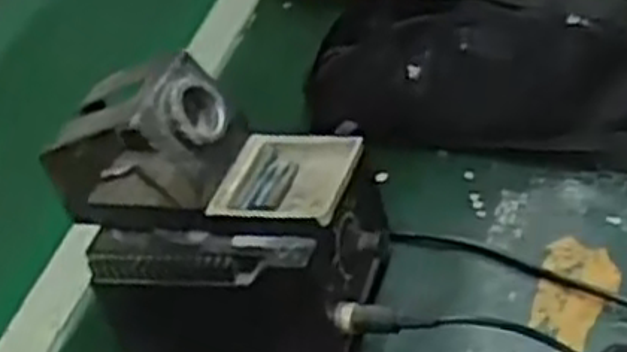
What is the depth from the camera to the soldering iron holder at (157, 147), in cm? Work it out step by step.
Edge pixels: (64, 204), (225, 97)
Physical size across the line of sight ≈ 10.9 cm
Size in pixels = √((225 - 64)² + (204 - 97)²) = 193 px
Focal length ≈ 990 px
Depth = focal length × physical size / size in pixels = 990 × 10.9 / 193 = 55.9 cm
